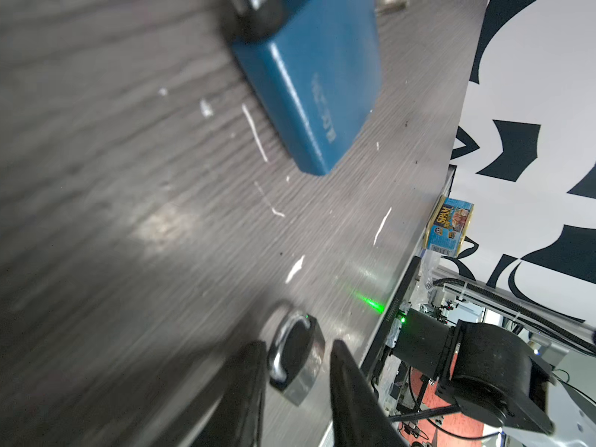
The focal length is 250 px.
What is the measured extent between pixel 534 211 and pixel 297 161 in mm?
556

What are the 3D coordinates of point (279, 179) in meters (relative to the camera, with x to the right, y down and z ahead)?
(-0.006, -0.014, 0.081)

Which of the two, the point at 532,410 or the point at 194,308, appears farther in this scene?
the point at 532,410

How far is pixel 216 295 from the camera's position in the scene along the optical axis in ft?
0.243

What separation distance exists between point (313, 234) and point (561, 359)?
768 mm

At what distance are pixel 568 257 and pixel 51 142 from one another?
0.675 m

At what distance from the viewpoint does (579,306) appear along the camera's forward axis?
502 millimetres

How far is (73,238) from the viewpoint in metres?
0.042

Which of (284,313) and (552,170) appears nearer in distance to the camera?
(284,313)

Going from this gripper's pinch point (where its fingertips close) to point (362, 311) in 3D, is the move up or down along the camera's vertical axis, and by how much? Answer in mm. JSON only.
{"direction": "down", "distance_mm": 26}

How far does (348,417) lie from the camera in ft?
0.217

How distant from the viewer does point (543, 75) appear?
0.334 m

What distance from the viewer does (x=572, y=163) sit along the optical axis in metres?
0.373

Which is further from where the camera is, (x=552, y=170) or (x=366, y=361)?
(x=552, y=170)

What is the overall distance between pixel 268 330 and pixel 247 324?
17 millimetres

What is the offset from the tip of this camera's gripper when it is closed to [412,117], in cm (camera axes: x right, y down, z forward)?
(8.3, -11.8, 8.1)

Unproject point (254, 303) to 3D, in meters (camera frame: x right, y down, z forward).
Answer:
(-0.016, 0.026, 0.090)

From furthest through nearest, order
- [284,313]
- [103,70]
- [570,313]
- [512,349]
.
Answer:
[570,313], [512,349], [284,313], [103,70]

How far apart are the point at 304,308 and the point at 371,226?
7.9 cm

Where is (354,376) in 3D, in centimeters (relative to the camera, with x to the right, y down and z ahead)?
(1.7, 4.2, 7.5)

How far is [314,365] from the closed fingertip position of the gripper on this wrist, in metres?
0.024

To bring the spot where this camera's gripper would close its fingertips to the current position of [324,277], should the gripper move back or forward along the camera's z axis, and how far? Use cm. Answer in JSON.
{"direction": "forward", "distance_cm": 3.8}

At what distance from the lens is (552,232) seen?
44.8 centimetres

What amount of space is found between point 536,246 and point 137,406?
2.114ft

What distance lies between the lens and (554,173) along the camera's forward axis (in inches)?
15.47

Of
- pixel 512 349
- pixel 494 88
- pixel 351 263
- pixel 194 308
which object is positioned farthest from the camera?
pixel 494 88

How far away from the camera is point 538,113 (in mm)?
361
